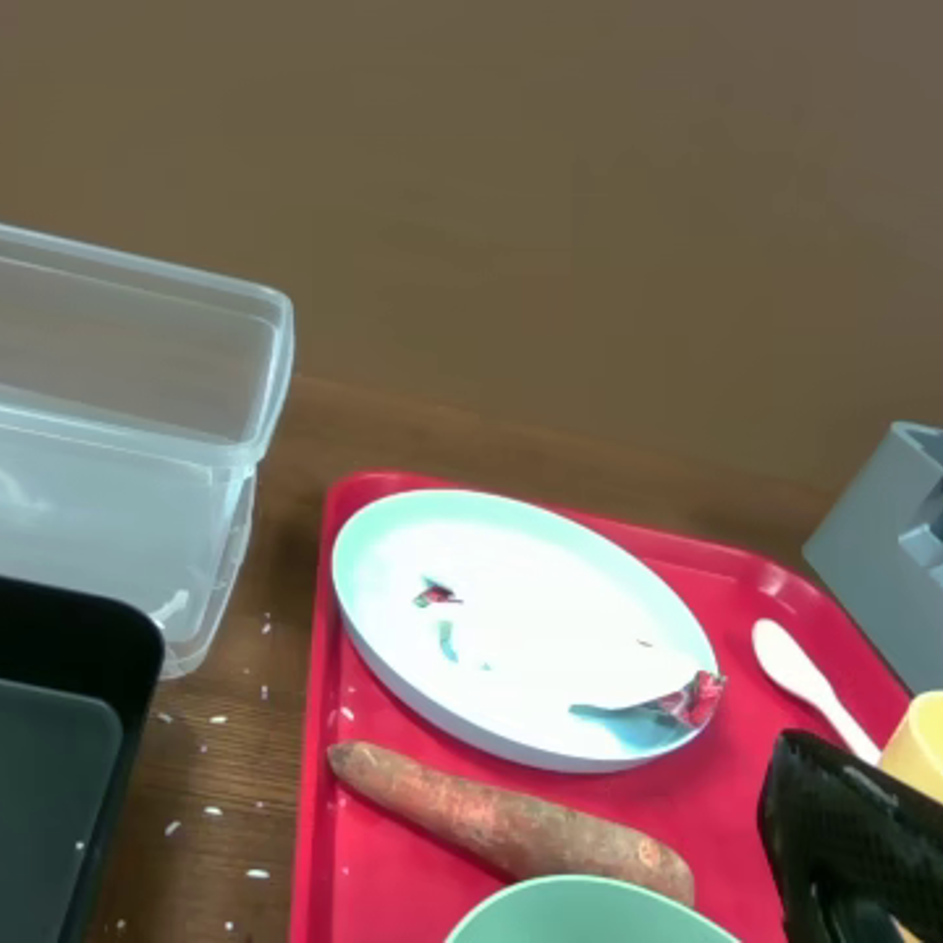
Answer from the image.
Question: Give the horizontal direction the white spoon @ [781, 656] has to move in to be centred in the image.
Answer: left

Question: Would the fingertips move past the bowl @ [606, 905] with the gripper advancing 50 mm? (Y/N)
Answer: N.

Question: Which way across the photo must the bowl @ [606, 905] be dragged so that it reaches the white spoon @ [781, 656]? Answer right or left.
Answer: right

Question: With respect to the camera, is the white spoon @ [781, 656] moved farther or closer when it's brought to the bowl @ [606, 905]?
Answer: closer

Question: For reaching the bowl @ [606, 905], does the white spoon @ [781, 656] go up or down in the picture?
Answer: down

